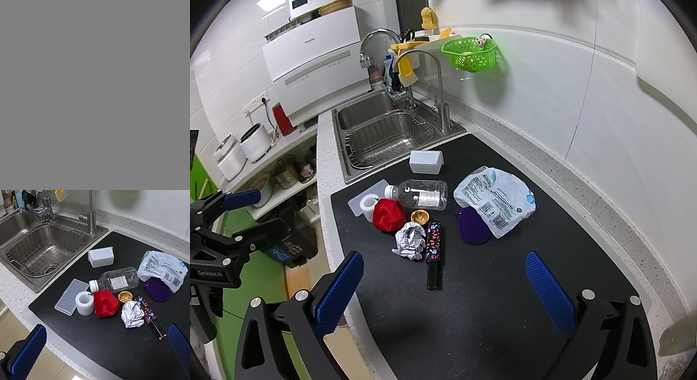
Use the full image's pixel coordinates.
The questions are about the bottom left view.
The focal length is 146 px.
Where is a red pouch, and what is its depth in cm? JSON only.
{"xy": [105, 304], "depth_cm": 33.1}
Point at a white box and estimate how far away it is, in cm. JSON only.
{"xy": [101, 257], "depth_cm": 43.0}
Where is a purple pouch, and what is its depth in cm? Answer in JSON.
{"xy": [157, 291], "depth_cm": 39.5}
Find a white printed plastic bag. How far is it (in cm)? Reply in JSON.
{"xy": [163, 270], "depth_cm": 38.2}
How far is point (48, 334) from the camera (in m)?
0.32
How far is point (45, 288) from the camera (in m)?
0.41
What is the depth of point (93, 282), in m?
0.37
